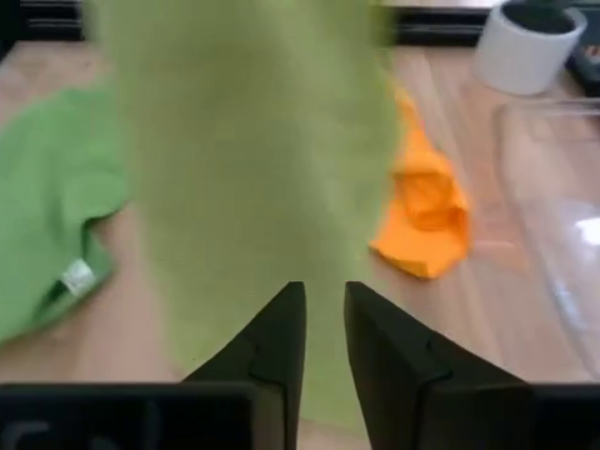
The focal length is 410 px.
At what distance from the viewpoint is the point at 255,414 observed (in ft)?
0.121

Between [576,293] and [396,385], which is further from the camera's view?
[576,293]

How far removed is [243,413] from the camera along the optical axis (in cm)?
3.7

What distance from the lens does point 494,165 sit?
42.4cm

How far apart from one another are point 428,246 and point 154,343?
0.232 meters

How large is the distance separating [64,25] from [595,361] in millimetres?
678

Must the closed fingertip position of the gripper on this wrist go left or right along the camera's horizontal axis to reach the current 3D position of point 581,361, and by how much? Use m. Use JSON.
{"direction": "right", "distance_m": 0.199}

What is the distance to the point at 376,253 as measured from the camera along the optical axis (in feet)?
1.150

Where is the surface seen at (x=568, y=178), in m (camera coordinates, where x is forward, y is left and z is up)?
(0.417, -0.273, 0.048)

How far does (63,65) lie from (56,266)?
0.324m

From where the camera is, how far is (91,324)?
30.0cm

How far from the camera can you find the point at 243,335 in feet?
0.244

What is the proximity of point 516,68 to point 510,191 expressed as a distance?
6.68 inches

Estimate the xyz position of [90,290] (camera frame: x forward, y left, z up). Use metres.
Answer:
(0.315, 0.164, -0.051)

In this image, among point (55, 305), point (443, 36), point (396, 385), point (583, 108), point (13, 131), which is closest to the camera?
point (396, 385)

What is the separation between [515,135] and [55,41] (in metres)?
0.587

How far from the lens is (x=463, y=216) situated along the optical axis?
1.150 feet

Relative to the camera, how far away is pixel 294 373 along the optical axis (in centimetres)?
7.0

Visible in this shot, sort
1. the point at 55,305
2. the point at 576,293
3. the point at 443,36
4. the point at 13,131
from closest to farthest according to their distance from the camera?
the point at 55,305, the point at 576,293, the point at 13,131, the point at 443,36

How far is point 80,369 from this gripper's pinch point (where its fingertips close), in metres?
0.249

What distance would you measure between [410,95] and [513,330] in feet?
0.972

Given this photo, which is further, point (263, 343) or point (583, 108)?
point (583, 108)

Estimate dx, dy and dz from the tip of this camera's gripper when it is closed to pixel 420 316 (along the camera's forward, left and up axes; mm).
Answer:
(207, -85, -52)

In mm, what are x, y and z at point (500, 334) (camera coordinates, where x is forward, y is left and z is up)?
(311, -152, -83)

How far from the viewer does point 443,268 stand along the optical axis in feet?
1.112

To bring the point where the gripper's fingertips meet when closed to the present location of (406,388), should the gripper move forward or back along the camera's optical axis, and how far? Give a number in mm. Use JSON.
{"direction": "back", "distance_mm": 43}

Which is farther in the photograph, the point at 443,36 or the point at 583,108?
the point at 443,36
